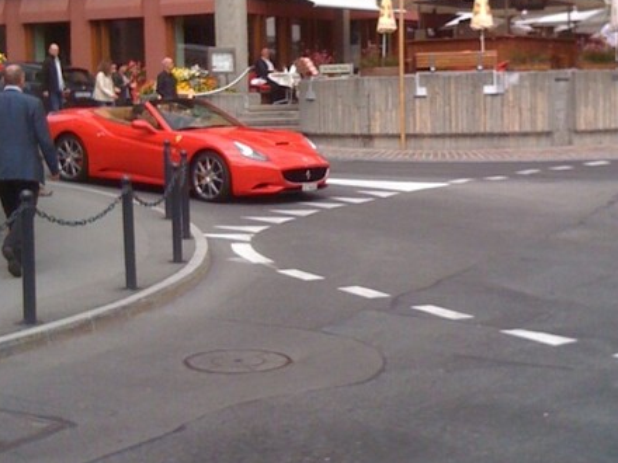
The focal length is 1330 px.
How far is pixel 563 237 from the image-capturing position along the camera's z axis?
14.6m

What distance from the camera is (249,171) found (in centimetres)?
1743

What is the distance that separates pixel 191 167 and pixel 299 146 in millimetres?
1504

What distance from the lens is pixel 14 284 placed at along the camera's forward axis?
37.8ft

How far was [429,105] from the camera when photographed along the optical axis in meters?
26.4

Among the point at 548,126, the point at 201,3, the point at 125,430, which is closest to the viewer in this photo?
the point at 125,430

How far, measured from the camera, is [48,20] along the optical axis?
3655cm

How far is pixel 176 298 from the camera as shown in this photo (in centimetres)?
1126

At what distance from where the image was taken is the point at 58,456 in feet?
22.1

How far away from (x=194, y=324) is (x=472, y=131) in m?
16.8

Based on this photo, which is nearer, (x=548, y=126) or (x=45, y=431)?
(x=45, y=431)

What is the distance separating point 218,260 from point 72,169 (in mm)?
6948

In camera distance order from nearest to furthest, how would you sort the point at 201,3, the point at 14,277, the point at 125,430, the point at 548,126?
1. the point at 125,430
2. the point at 14,277
3. the point at 548,126
4. the point at 201,3

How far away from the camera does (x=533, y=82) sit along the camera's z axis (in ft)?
85.1

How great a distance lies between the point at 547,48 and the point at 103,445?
2227cm

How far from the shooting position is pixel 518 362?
8.71 metres

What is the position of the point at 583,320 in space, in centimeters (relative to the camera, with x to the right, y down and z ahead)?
(209, 68, 1009)

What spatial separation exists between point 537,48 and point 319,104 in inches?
183

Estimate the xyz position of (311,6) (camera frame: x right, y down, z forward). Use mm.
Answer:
(57, -6118, 36171)

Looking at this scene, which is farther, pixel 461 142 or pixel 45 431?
pixel 461 142

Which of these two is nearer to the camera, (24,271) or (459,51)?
(24,271)

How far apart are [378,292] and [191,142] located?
273 inches

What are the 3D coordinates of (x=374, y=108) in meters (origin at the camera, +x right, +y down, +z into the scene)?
(1.32, -2.49, 26.96)
